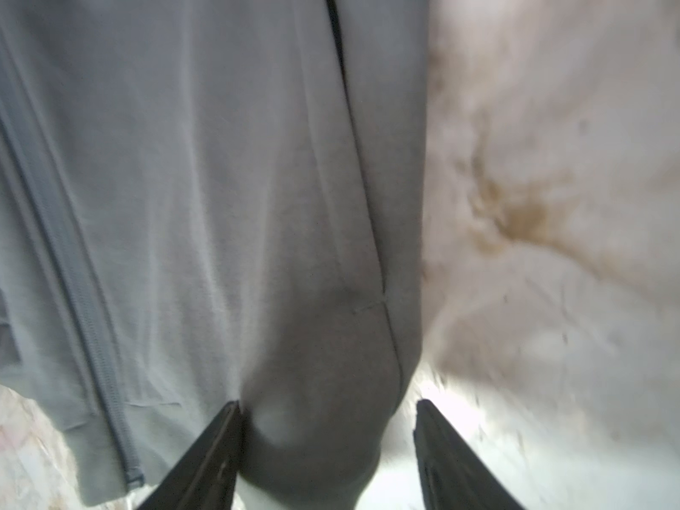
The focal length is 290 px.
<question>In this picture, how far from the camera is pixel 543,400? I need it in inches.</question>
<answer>3.9 in</answer>
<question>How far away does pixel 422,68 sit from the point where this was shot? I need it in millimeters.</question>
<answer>98 mm</answer>
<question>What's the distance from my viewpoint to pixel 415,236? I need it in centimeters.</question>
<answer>10.8 cm</answer>
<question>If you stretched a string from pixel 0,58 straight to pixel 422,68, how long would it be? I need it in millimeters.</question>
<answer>213 mm</answer>
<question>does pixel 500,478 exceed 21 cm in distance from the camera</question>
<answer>no</answer>
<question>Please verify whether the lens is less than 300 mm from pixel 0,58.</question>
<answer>yes</answer>
